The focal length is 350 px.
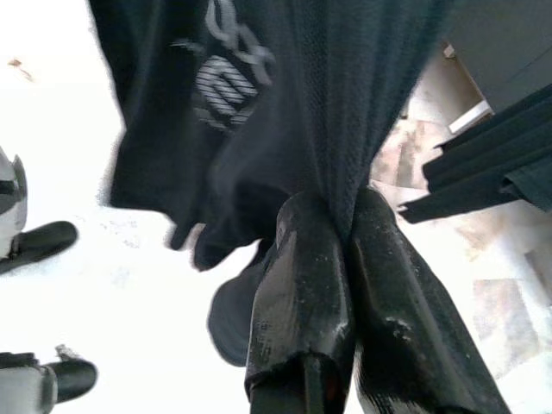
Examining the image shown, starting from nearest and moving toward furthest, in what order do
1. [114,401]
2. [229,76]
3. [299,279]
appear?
[299,279] → [229,76] → [114,401]

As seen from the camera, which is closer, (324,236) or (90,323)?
(324,236)

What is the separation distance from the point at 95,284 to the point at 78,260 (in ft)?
0.189

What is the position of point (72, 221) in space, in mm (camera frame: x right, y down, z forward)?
(-418, 37, 703)

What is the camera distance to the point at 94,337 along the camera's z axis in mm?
637

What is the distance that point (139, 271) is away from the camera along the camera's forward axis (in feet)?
2.317

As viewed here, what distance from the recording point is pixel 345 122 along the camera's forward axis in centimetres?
6.7

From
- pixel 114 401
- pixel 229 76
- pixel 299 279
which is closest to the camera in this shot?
pixel 299 279

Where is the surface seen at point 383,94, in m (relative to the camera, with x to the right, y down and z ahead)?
(0.021, -0.021, 0.067)

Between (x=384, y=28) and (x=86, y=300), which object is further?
(x=86, y=300)

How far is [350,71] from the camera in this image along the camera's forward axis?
0.065m

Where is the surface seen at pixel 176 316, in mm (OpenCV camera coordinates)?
(-202, 229, 697)

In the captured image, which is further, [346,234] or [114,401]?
[114,401]

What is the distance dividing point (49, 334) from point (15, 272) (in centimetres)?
13.2

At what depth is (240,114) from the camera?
23.8cm

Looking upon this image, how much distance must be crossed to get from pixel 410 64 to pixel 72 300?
737 mm

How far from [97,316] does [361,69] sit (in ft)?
2.367

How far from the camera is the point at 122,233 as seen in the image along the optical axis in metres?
0.724

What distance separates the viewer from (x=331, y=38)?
0.214 feet

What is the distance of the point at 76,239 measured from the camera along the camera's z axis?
691 millimetres

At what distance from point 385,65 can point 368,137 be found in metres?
0.014

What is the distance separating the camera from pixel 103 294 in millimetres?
665
